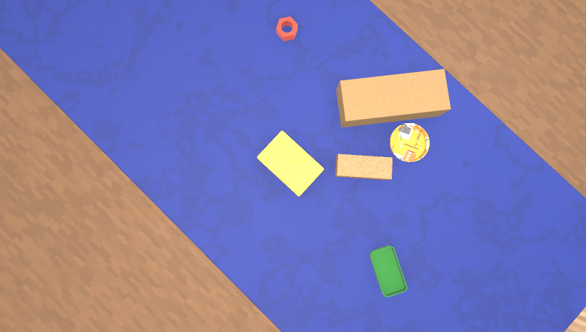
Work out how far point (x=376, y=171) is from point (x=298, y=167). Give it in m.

around 0.149 m

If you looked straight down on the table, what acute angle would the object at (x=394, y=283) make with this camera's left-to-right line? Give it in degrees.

around 72°

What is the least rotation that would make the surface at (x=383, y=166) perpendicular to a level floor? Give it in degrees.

around 90°

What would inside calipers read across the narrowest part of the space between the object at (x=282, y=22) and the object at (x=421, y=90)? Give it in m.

around 0.135 m

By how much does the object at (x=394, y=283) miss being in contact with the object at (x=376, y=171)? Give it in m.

around 0.126 m

